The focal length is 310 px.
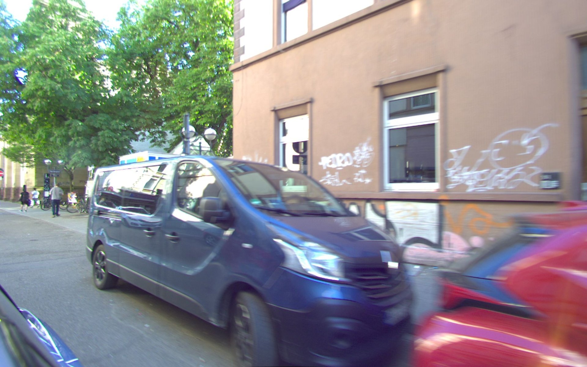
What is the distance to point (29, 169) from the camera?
2972 cm

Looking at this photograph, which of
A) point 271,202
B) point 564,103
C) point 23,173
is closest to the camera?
point 271,202

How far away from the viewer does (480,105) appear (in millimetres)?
5055

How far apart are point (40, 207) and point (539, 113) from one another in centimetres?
2891

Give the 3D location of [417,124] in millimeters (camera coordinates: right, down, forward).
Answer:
(2485, -1098, 5883)

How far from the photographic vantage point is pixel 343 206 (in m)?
3.81

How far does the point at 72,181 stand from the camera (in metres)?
27.6

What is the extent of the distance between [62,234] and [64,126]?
30.1ft

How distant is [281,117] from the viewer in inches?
320

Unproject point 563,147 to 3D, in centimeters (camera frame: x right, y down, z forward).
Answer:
(395, -48, 438)

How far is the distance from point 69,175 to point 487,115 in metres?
32.0

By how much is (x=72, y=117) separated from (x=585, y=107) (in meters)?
19.5

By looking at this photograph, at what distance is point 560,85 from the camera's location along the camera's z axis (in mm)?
4434

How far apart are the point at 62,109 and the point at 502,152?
769 inches

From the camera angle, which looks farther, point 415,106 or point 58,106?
point 58,106

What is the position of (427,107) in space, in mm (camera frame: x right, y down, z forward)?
(3360, -1771, 7416)

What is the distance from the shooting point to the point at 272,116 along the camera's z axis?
26.8 feet

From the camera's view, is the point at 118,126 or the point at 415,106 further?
the point at 118,126

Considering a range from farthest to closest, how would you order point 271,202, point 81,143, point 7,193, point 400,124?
point 7,193
point 81,143
point 400,124
point 271,202

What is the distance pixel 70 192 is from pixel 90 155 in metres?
18.6

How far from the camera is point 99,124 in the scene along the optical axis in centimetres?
1563

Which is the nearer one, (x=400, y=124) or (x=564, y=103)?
(x=564, y=103)

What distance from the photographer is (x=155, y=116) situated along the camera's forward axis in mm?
18952
